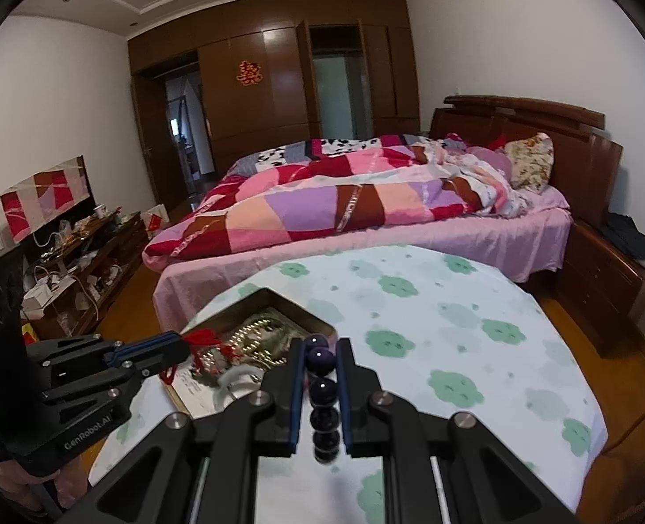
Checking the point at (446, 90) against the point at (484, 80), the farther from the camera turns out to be the point at (446, 90).
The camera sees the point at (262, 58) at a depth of 8 feet.
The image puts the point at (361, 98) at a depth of 10 feet.
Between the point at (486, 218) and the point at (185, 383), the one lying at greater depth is the point at (486, 218).
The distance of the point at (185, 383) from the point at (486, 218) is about 4 feet.
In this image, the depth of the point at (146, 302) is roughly 5 feet.
